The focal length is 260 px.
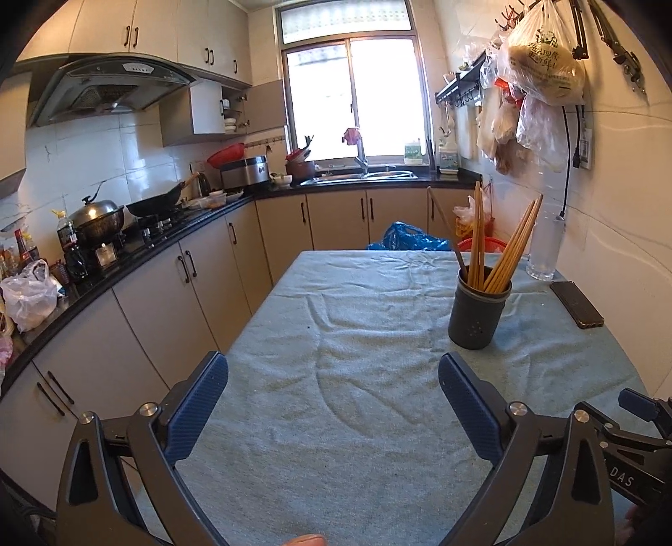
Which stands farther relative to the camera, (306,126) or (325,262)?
(306,126)

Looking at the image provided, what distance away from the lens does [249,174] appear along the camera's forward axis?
58.48 inches

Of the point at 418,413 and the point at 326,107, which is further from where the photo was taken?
the point at 326,107

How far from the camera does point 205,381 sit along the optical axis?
0.089 meters

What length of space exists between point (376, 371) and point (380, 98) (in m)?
2.088

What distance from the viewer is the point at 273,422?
26.1cm

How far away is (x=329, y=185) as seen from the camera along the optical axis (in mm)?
1476

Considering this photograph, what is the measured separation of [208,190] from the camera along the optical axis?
1.606 meters

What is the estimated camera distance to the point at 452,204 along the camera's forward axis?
4.543 ft

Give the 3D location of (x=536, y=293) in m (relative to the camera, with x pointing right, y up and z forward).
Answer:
(0.426, -0.029, 0.421)

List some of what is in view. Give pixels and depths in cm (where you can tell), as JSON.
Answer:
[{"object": "dark grey utensil cup", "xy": [478, 313], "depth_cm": 30.2}, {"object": "clear glass jug", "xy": [546, 243]}, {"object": "kitchen counter", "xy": [138, 252], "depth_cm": 76.9}, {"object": "dark phone", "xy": [576, 303]}]

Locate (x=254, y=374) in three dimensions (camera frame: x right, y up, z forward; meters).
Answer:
(-0.110, -0.131, 0.331)

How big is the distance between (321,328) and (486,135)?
117.1 centimetres

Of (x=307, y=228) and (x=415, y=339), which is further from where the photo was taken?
(x=307, y=228)

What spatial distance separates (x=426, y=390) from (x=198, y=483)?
288mm

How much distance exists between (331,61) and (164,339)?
89.57 inches

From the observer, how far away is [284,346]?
1.250 feet

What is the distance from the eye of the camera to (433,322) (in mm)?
397
